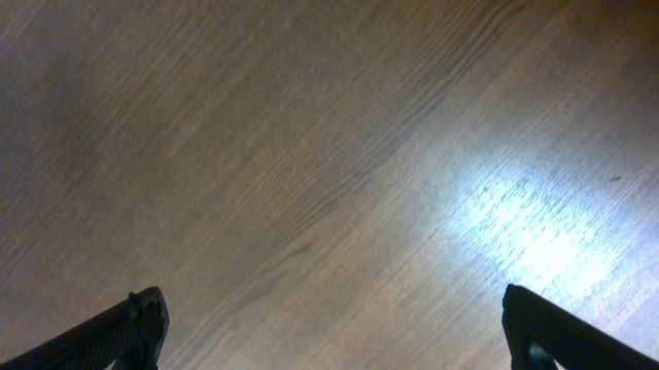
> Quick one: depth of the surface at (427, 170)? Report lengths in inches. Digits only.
11.3
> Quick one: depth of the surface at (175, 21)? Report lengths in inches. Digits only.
10.0
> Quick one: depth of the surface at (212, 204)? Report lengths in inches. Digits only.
10.8
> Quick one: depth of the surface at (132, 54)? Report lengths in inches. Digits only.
10.0
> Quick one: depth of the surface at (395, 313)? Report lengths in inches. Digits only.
12.0
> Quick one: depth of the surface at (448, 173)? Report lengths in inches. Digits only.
11.4
